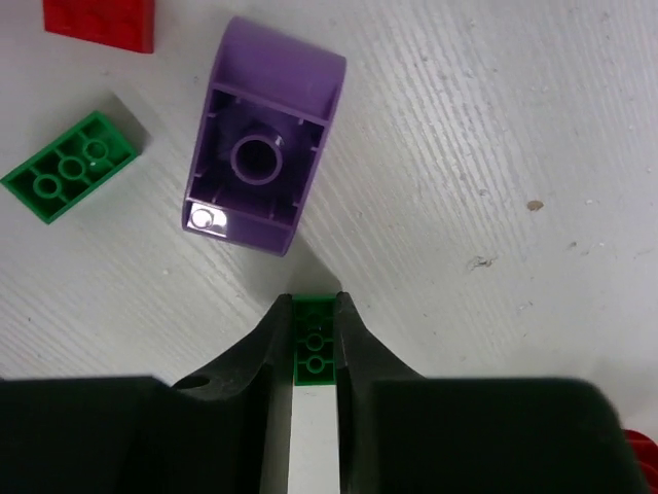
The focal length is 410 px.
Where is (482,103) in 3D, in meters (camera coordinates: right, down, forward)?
(0.047, -0.045, 0.124)

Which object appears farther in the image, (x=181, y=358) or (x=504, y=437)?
(x=181, y=358)

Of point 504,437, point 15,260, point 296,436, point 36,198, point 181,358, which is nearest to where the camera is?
point 504,437

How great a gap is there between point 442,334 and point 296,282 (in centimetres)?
6.4

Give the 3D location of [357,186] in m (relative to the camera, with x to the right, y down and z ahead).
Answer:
(0.009, -0.021, 0.133)

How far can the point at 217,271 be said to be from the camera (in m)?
0.143

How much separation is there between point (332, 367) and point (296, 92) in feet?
0.311

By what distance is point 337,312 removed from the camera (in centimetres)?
12.2

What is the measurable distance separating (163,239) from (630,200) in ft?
0.537

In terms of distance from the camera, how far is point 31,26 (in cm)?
10.7

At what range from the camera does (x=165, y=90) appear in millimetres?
116

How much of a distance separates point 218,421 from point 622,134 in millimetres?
150

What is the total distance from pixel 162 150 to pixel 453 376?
14.3 cm

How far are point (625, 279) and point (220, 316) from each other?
15.8cm

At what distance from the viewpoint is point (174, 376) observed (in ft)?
0.535

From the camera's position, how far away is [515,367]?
6.86 inches

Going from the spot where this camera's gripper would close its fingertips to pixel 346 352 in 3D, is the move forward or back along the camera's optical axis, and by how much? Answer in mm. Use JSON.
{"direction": "back", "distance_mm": 59}

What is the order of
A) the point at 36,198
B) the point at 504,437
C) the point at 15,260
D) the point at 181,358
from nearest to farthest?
the point at 504,437 < the point at 36,198 < the point at 15,260 < the point at 181,358

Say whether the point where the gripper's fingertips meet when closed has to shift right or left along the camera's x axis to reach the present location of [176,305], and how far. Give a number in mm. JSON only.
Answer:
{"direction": "left", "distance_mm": 51}

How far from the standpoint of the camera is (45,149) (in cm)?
10.9

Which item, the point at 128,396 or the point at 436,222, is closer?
the point at 128,396

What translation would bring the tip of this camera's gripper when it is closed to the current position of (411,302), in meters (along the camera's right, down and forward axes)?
(0.036, 0.001, 0.006)

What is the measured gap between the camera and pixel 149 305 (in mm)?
147

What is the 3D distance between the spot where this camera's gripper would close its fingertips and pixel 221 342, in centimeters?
4.1

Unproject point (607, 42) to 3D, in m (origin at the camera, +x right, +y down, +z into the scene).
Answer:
(0.082, -0.062, 0.119)

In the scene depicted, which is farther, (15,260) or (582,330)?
(582,330)

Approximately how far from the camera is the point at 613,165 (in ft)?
0.448
